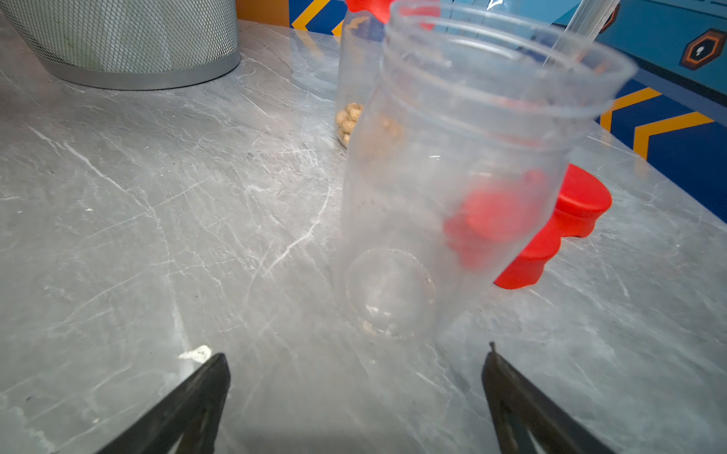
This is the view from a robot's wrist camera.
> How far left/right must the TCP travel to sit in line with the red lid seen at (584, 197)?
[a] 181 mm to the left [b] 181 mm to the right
[b]
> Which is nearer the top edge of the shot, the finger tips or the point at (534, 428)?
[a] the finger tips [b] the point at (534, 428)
[a]
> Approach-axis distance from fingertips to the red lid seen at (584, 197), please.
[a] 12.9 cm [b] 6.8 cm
[a]
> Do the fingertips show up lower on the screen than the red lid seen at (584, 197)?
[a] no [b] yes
[b]
